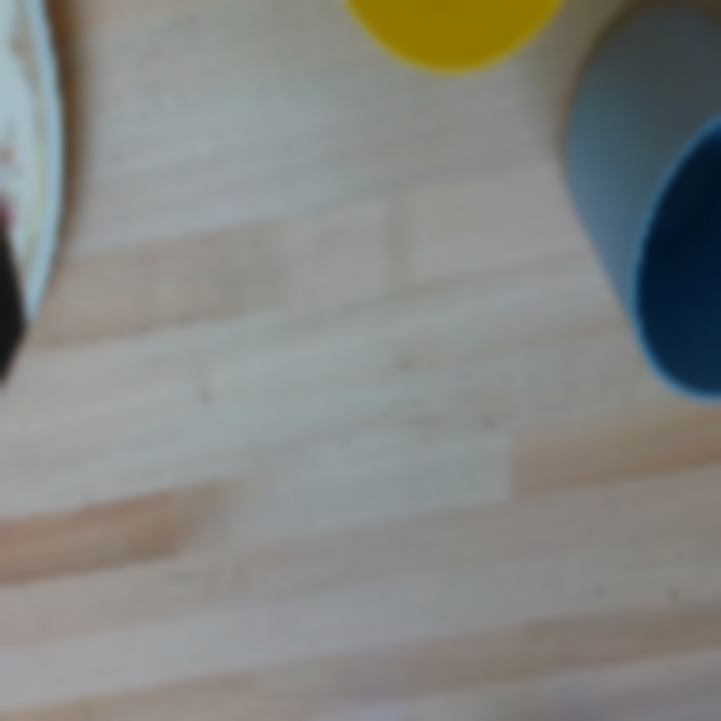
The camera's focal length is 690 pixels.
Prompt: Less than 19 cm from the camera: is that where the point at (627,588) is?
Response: No

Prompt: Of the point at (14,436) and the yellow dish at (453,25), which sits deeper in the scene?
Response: The point at (14,436)

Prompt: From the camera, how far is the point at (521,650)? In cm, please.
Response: Roughly 42.8 cm

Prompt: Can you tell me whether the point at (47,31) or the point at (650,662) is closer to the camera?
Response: The point at (47,31)

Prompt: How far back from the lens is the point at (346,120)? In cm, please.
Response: Roughly 31.3 cm

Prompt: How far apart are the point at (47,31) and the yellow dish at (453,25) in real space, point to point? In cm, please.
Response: Roughly 16.3 cm

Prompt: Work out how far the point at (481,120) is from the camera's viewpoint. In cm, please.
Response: Roughly 31.5 cm

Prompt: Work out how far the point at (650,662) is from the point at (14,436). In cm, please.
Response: Roughly 38.2 cm

